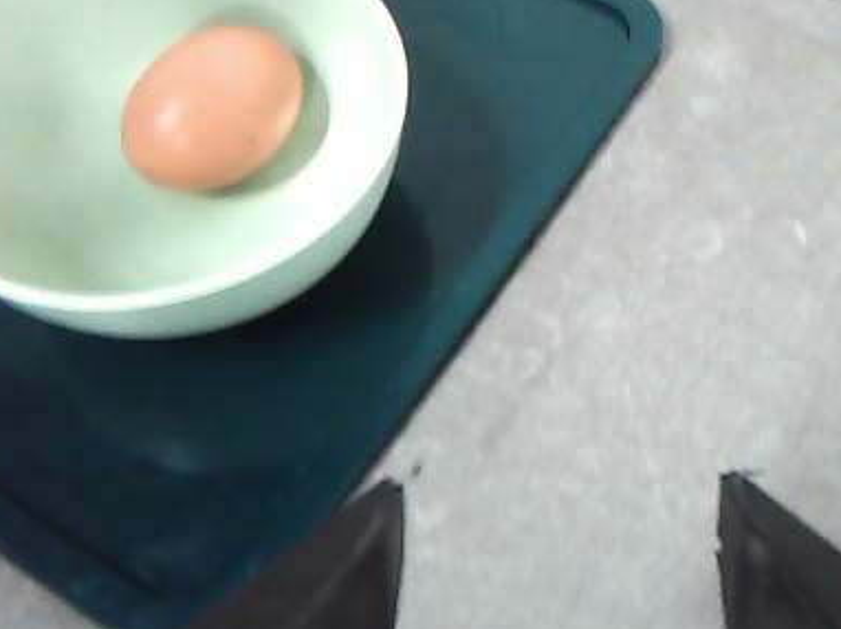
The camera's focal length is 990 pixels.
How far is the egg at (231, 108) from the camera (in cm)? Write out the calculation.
Actual span ≈ 5.2 cm
Opposite edges: (124, 108), (300, 108)
Span in pixels = 300 - 124 = 176 px
Depth = focal length × actual span / span in pixels = 990 × 5.2 / 176 = 29.2 cm
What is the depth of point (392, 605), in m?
0.115
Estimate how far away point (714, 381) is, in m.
0.300
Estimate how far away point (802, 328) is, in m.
0.310
